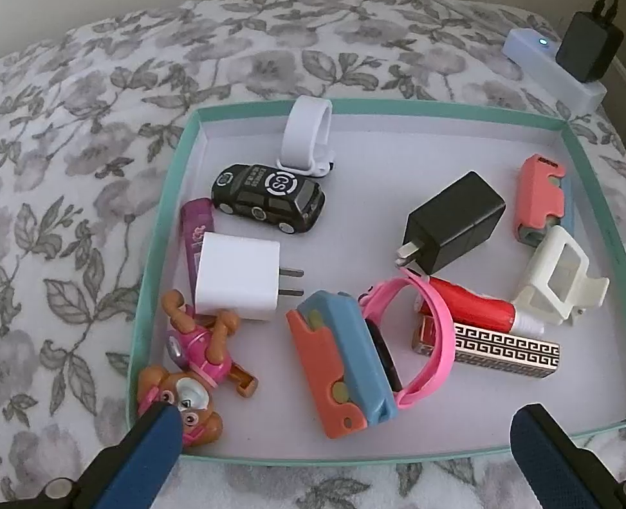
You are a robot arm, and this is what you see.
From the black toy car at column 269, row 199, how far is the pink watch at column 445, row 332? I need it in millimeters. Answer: Straight line: 123 mm.
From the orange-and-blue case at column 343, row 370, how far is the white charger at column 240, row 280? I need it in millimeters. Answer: Straight line: 67 mm.
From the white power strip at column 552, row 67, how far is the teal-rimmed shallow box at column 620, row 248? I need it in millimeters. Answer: Straight line: 210 mm.
